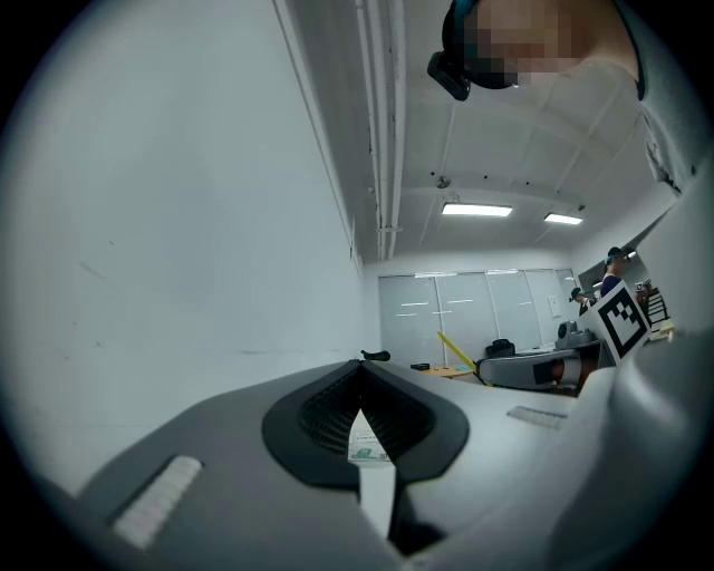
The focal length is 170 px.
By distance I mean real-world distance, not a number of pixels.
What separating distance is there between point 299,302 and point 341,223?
3.331 ft

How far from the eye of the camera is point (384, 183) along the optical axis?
5.321 ft

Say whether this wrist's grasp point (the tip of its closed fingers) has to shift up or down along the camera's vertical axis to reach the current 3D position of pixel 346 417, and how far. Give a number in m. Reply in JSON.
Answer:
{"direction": "down", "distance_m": 0.025}

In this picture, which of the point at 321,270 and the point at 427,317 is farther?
the point at 427,317

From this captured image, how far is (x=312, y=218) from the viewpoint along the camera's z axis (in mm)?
793

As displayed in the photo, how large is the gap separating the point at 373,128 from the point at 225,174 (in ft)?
4.506

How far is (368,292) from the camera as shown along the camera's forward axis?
303.1 cm

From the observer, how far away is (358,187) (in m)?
2.415

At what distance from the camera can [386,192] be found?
1.749 metres

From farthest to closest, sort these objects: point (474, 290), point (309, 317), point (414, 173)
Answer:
point (474, 290) → point (414, 173) → point (309, 317)

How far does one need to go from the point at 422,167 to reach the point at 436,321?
2609 mm

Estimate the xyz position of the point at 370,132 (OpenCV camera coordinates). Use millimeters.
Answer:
(106, -1264, 1106)

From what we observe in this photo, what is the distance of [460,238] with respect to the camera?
10.437ft

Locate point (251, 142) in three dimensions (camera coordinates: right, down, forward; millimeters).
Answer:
(-287, -385, 326)

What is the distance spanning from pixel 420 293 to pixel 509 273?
80.07 inches

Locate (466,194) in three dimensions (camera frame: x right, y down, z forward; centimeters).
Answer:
(198.3, -165.0, 254.4)

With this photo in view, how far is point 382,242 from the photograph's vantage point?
2.666 meters

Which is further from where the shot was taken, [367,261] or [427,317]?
[367,261]

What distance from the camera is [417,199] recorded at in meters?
2.766

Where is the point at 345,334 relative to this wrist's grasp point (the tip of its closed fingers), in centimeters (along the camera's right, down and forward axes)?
(-11.7, 36.5, 128.3)

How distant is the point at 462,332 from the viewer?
8.465ft

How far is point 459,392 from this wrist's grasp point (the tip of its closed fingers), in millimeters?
63

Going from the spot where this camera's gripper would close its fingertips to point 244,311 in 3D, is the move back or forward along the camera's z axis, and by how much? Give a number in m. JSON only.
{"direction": "forward", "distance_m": 0.238}

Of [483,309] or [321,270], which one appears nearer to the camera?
[321,270]

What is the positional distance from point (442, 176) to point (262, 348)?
2.333m

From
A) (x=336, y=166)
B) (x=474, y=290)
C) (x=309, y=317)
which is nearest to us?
(x=309, y=317)

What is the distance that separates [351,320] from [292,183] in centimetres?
141.7
